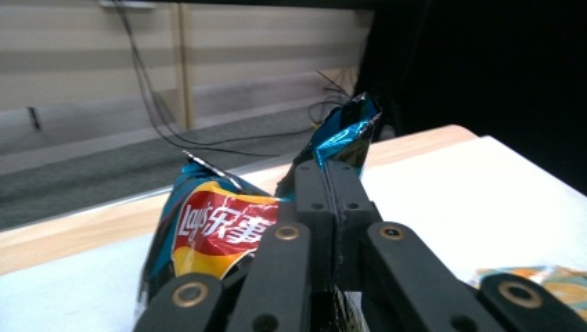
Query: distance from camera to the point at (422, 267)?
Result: Its depth is about 5.9cm.
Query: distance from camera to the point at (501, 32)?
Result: Its depth is about 119.4cm.
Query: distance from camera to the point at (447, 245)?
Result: Its depth is about 35.9cm.
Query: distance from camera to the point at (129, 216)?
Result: Its depth is about 32.7cm.
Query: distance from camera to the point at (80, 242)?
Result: Its depth is about 29.2cm.
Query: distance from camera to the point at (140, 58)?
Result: Its depth is about 114.1cm.
